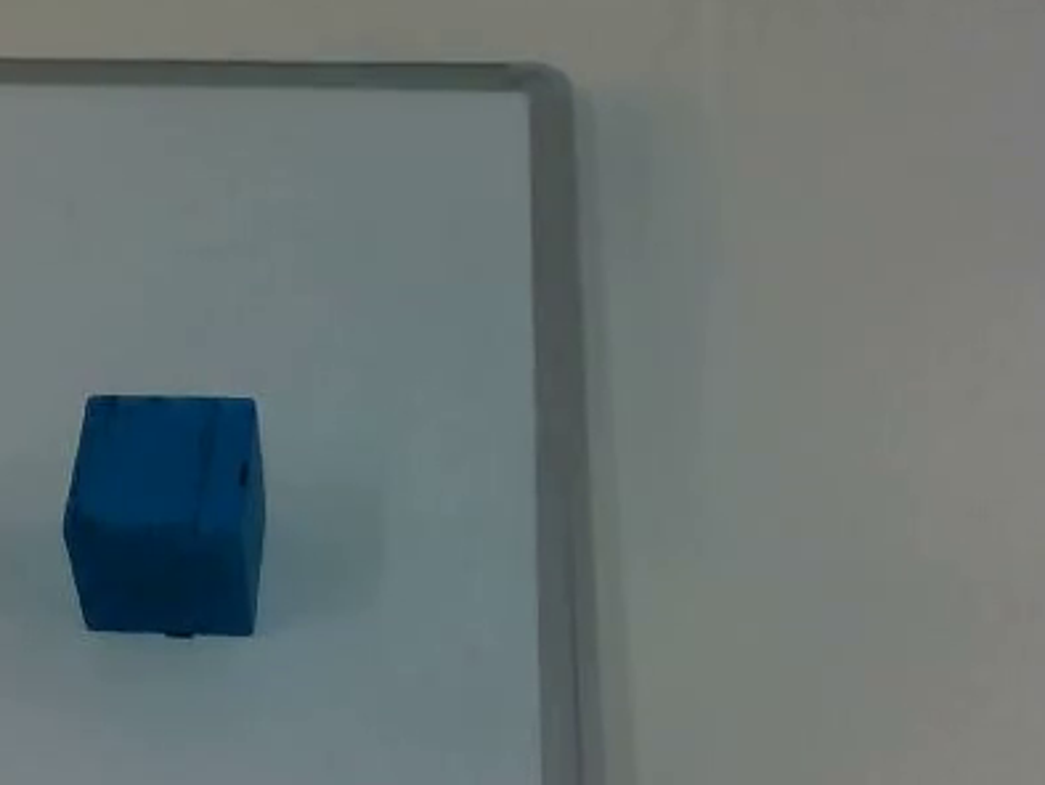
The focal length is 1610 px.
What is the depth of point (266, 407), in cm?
52.7
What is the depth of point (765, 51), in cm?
64.5
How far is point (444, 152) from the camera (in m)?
0.606
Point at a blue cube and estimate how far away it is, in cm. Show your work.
Location: (168, 481)
Endpoints: (162, 632), (167, 398)
Size in the image = √((167 - 162)² + (632 - 398)²) = 234 px
Actual size ≈ 6.7 cm
Distance = focal length · actual size / size in the image = 1610 · 6.7 / 234 = 46.1 cm
